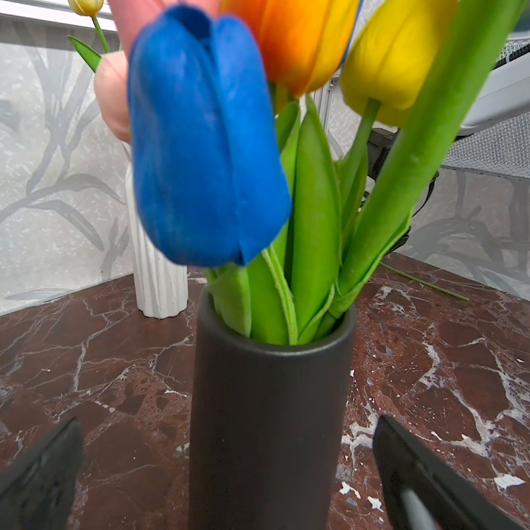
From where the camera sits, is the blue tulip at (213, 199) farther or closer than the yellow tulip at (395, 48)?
Closer
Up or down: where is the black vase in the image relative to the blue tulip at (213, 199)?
Down
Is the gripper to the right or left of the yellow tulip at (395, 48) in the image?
Left
